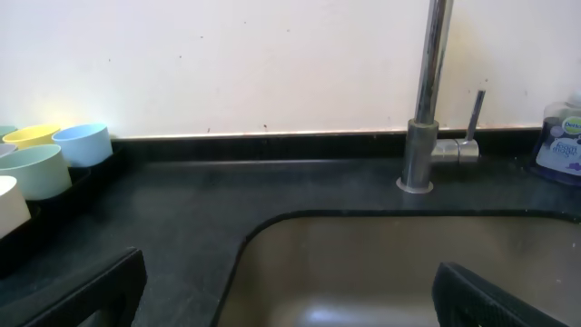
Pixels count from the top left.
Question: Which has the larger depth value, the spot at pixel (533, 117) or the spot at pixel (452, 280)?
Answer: the spot at pixel (533, 117)

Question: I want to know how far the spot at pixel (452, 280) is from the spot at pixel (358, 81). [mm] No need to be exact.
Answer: roughly 408 millimetres

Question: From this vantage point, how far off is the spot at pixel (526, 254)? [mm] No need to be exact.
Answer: roughly 380 millimetres

